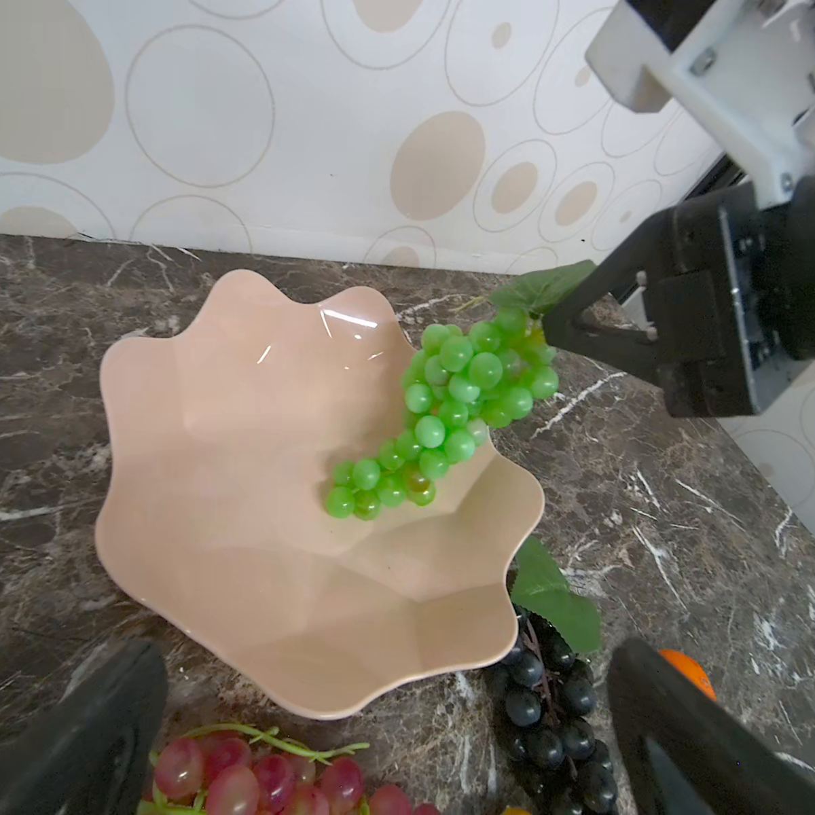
> If I poke the bowl near x=233, y=508 on its right side, will it slide toward the centre of the photo?
no
> If the camera panned right, would the bowl near x=233, y=508's distance from the centre of the view grow?
yes
